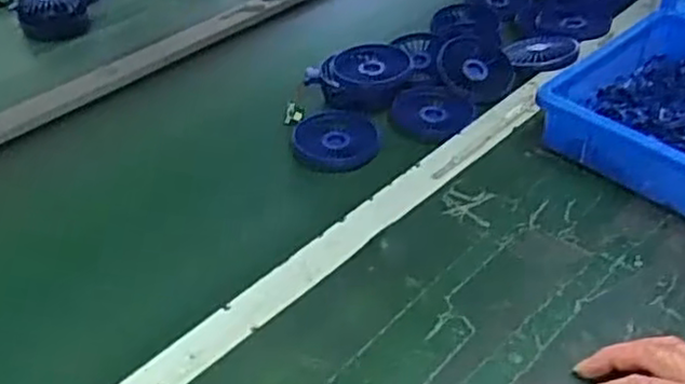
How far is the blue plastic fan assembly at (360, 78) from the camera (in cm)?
82.7
